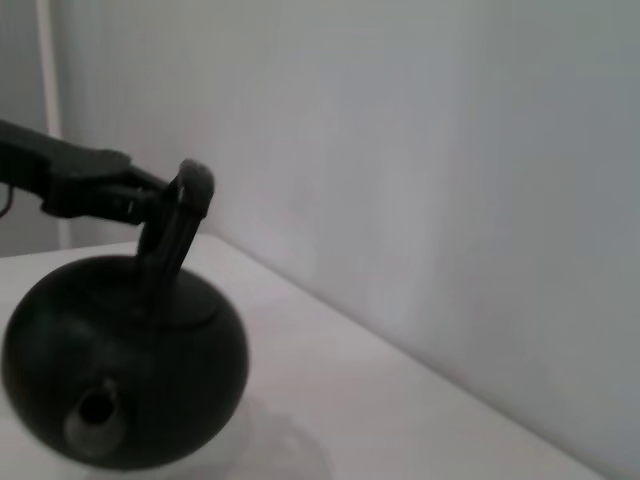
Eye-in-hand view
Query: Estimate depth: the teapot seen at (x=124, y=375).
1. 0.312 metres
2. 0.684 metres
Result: 1
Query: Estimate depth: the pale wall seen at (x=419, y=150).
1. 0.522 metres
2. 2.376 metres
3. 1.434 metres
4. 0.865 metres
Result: 1
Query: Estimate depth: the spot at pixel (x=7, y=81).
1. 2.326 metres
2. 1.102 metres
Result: 2
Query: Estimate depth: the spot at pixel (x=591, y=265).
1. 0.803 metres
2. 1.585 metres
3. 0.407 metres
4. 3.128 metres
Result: 3
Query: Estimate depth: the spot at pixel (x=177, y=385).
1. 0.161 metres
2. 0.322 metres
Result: 2
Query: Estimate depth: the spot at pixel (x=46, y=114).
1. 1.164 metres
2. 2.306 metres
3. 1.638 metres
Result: 1
